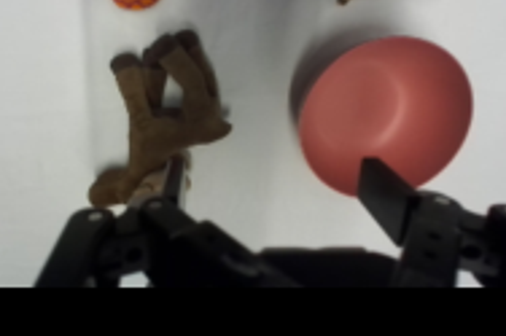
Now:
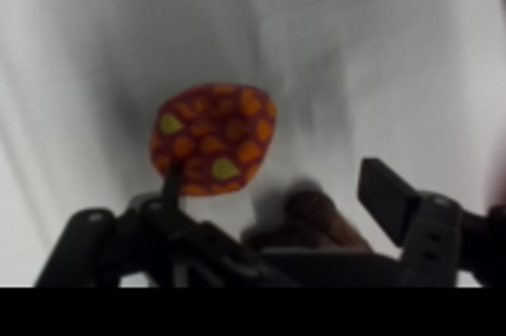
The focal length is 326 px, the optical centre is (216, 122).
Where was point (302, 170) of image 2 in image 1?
[191, 19]
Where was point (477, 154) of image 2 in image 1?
[295, 45]
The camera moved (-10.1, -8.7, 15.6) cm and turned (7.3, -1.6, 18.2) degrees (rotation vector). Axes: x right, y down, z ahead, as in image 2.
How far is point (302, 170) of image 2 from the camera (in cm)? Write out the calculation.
In image 1: (191, 19)
Lens distortion: small
Corrected for the turn = (191, 19) rotated by (-7.3, 1.6, -18.2) degrees = (177, 74)
Shift in x = 177 - 302 = -125 px
Pixels from centre = 177 - 216 = -39 px
Depth = (focal length × move right - pixels from centre × move ahead) / shift = (326 × (-10.1) - (-39) × 15.6) / (-125) = (-3292.6 - (-608.4)) / (-125) = -2684.2 / (-125) = 21.5 cm
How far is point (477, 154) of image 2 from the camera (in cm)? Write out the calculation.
In image 1: (295, 45)
Lens distortion: small
Corrected for the turn = (295, 45) rotated by (-7.3, 1.6, -18.2) degrees = (281, 65)
Shift in x = 281 - 477 = -196 px
Pixels from centre = 281 - 216 = 65 px
Depth = (focal length × move right - pixels from centre × move ahead) / shift = (326 × (-10.1) - 65 × 15.6) / (-196) = (-3292.6 - 1014) / (-196) = -4306.6 / (-196) = 22.0 cm
